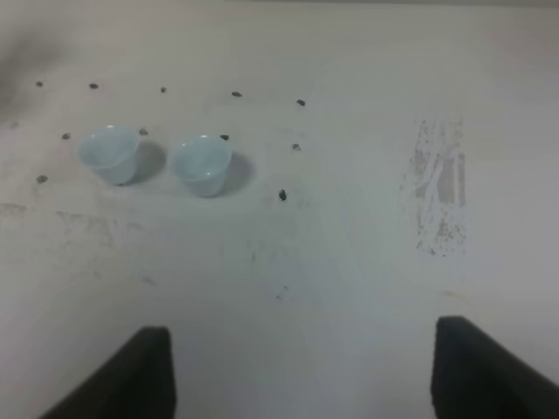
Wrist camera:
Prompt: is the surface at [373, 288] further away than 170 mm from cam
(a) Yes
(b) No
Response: (a)

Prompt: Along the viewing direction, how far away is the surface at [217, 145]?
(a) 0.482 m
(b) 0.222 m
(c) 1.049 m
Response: (a)

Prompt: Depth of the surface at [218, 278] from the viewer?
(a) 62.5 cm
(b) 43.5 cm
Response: (b)

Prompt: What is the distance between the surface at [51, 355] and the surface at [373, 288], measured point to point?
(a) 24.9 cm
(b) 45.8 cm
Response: (a)

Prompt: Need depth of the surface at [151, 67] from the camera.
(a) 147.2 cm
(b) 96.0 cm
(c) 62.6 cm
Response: (c)

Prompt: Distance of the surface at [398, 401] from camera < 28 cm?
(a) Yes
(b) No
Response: (b)

